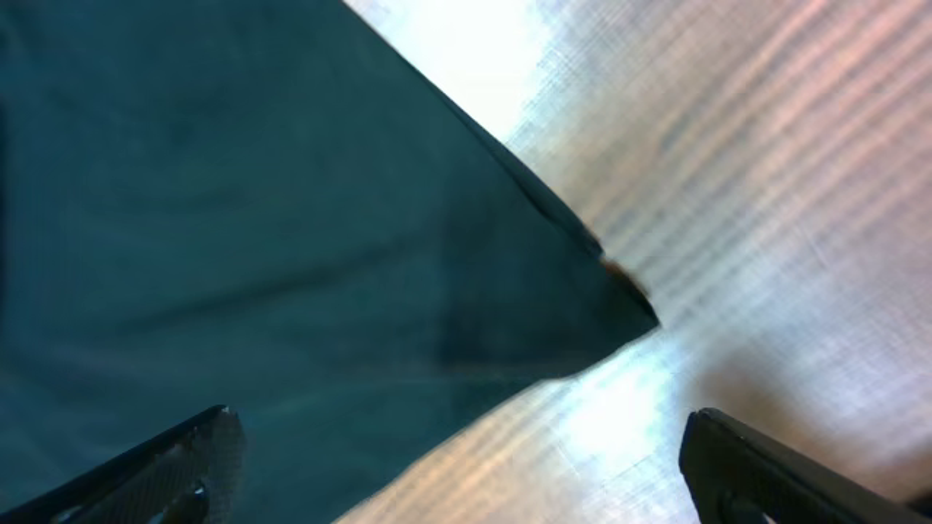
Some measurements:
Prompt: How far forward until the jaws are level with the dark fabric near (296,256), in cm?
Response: 14.1 centimetres.

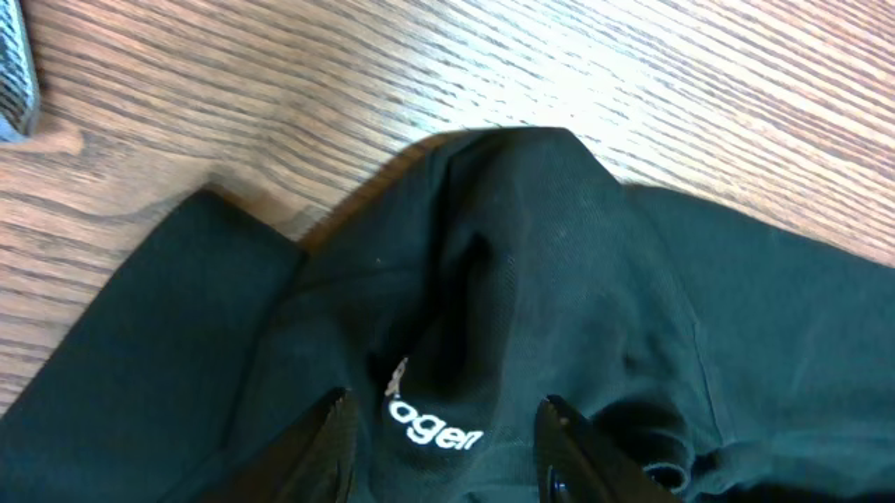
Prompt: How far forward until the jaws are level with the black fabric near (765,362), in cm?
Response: 7.8 centimetres.

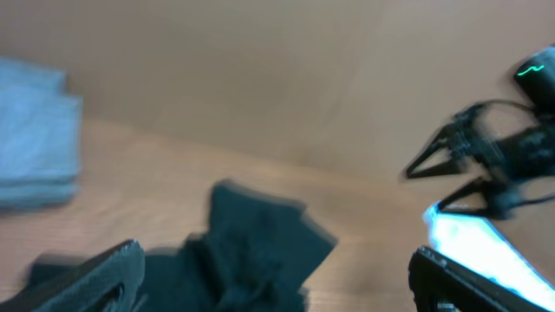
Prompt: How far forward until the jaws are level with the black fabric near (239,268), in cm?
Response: 16.3 centimetres.

